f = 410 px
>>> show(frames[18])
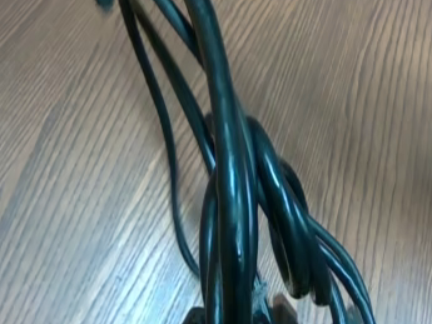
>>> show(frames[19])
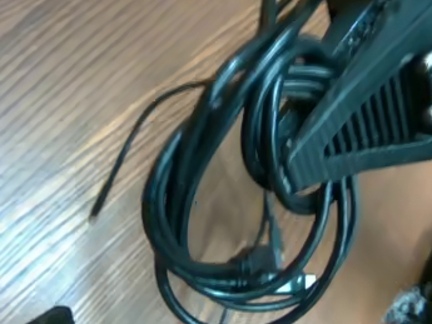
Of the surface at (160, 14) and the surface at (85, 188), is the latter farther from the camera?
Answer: no
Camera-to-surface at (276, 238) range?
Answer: 38.8 cm
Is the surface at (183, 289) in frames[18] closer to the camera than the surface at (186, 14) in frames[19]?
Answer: yes
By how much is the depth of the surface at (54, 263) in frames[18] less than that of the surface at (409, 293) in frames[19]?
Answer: 8.8 cm
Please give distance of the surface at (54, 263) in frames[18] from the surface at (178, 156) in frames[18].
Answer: 14.9 cm
